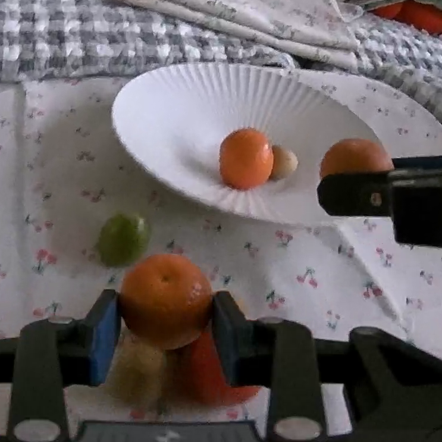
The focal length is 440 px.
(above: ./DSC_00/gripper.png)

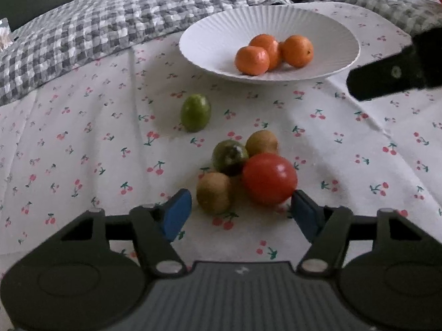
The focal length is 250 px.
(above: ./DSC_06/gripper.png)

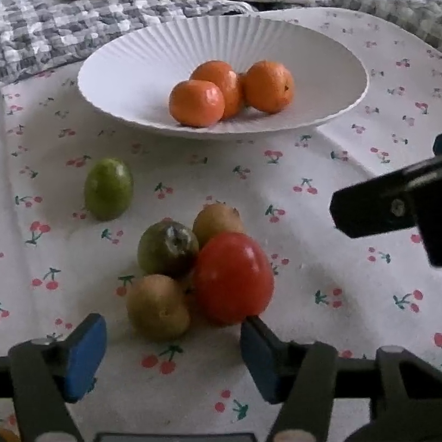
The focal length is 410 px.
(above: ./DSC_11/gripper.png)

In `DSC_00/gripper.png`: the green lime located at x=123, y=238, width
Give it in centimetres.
2.9 centimeters
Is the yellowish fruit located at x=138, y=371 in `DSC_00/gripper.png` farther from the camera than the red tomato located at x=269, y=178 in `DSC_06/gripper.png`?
yes
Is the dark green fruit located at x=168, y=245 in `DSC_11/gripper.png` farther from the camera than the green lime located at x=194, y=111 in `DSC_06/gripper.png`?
no
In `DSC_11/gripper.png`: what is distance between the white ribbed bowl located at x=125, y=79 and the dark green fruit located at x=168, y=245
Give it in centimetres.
18.1 centimeters
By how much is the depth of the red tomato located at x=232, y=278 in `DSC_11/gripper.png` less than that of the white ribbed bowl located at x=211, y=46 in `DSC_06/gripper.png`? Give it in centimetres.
13.9 centimeters
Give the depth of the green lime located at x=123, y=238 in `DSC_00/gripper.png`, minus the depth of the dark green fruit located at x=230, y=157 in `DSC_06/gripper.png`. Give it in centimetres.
7.4 centimeters
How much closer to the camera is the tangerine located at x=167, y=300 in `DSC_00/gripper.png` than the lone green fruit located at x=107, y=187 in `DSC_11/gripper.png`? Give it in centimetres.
7.5 centimeters
